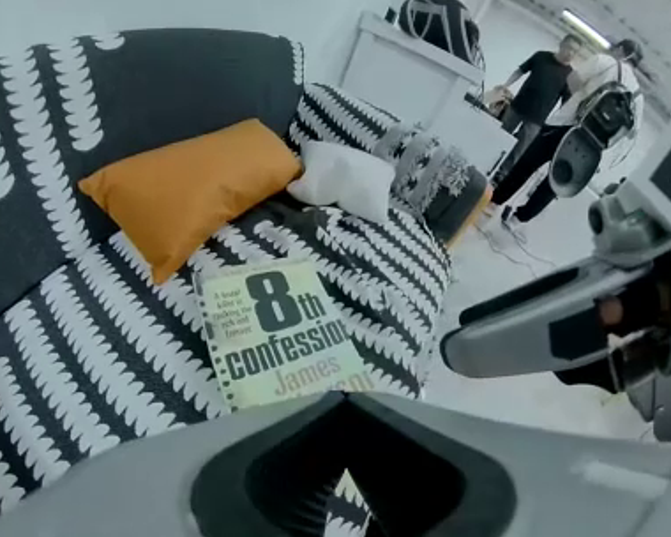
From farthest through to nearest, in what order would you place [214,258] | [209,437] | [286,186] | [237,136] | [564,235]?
[564,235] > [286,186] > [237,136] > [214,258] > [209,437]

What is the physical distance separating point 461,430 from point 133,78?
52.5 cm

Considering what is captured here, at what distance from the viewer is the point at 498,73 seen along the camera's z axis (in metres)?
2.992

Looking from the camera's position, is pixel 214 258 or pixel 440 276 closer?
pixel 214 258

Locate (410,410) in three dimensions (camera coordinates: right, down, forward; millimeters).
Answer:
(25, 49, 84)

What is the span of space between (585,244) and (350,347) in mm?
3258

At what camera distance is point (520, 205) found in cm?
206.0

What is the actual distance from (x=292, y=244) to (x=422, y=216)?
395 millimetres

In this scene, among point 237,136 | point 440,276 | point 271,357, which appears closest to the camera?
point 271,357

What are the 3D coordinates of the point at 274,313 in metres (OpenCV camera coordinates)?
(-0.079, 0.058, 0.339)

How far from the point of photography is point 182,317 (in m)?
0.331

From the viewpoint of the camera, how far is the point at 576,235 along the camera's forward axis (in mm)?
2309

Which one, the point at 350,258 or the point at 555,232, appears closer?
the point at 350,258

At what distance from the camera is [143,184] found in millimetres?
319

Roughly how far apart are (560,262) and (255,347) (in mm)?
2767

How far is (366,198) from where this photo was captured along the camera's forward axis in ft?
1.780

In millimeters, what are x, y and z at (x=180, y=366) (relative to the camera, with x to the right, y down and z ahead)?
(-189, 120, 292)

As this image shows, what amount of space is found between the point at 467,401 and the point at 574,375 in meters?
0.961

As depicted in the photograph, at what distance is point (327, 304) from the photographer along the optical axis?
0.375m

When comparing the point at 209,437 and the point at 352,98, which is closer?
the point at 209,437

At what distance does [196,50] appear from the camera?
36.6 centimetres

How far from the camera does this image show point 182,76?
363mm

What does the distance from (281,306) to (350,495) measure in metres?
0.257
